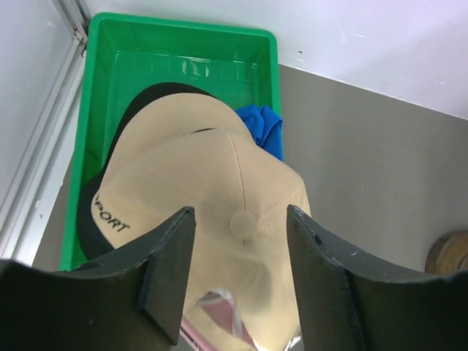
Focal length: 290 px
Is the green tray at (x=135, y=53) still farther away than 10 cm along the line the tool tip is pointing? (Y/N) Y
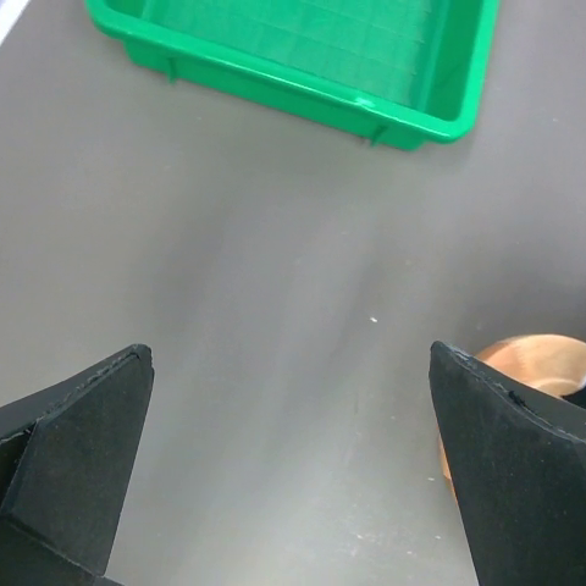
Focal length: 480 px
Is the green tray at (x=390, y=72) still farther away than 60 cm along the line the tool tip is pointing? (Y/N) N
